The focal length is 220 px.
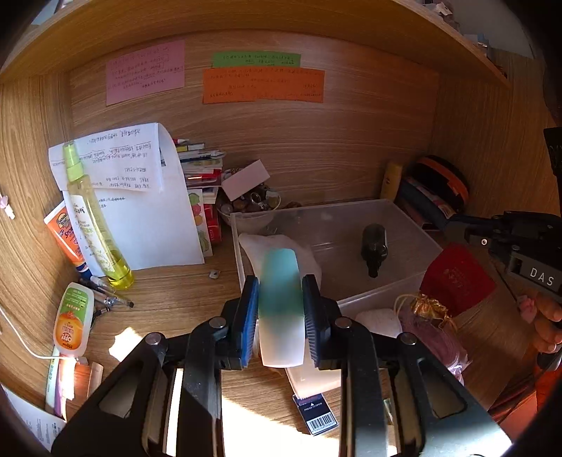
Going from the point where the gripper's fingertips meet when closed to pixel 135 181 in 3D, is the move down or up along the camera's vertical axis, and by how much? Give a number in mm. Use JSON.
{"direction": "up", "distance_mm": 81}

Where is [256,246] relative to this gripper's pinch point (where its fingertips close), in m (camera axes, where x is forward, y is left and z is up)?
(0.095, 0.026, 0.015)

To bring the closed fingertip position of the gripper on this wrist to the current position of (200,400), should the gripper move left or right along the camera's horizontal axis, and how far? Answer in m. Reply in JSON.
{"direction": "left", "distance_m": 0.022}

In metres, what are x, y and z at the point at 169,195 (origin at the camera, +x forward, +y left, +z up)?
(0.232, 0.133, 0.038)

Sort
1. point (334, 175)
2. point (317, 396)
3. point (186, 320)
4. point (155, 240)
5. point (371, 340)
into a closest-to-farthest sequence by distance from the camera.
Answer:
point (371, 340) < point (317, 396) < point (186, 320) < point (155, 240) < point (334, 175)

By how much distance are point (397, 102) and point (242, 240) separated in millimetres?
427

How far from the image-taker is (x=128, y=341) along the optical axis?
0.185 m

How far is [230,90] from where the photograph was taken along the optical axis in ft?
0.951

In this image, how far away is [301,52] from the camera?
0.893ft

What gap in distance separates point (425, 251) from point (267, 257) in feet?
0.800

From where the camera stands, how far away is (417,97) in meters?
0.355

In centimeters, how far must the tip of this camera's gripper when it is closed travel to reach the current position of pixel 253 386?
12.9

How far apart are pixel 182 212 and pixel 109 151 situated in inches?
4.73

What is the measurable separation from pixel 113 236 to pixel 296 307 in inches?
11.11

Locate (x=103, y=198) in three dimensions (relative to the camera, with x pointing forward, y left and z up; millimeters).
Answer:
(213, 235, 39)

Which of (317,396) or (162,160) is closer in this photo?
(317,396)

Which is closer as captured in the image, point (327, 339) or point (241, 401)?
point (327, 339)

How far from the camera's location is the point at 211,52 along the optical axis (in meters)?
0.241

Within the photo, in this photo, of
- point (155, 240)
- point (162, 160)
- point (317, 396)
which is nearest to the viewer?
point (317, 396)

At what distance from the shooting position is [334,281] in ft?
0.928

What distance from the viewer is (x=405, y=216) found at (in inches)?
11.39

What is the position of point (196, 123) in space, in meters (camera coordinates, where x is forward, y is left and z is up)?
(0.306, 0.139, 0.171)

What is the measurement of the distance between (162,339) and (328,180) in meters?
0.420

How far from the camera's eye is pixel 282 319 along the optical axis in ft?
0.329

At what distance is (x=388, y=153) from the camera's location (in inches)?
16.88

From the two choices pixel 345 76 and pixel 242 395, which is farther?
pixel 345 76

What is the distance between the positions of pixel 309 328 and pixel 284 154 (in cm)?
34.2
